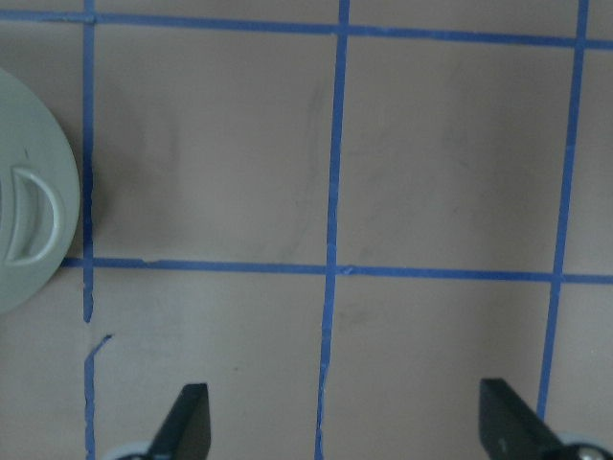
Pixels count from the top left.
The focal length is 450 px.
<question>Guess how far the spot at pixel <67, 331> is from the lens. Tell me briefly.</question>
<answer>I'd say 45.5 cm.</answer>
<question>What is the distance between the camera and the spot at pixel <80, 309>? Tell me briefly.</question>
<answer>The spot at pixel <80, 309> sits about 45.2 cm away.</answer>
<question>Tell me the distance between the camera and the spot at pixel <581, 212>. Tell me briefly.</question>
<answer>45.3 cm or so.</answer>
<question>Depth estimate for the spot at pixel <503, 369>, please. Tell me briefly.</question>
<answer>About 47.4 cm from the camera.</answer>
